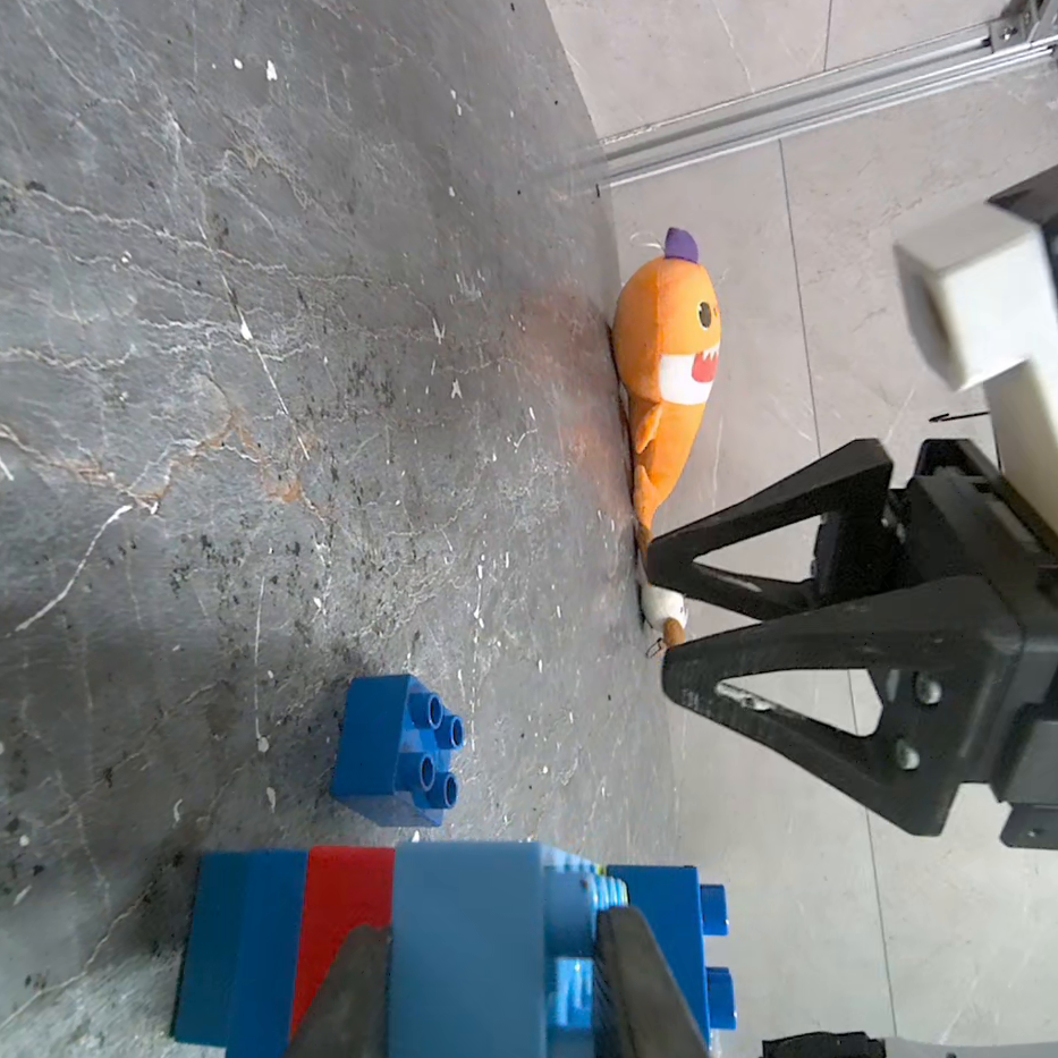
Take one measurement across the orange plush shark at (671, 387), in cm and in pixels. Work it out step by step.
Real span ≈ 7.5 cm
Edge pixels: (625, 387), (710, 387)
Span in the image = 710 − 625 = 85 px
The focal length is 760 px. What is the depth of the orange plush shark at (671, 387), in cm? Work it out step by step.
Distance = focal length × real span ÷ span in the image = 760 × 7.5 ÷ 85 = 67.1 cm
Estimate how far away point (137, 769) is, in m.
0.14
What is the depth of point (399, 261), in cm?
28.1
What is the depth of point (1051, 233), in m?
0.15
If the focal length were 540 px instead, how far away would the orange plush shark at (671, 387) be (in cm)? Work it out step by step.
Distance = focal length × real span ÷ span in the image = 540 × 7.5 ÷ 85 = 47.6 cm
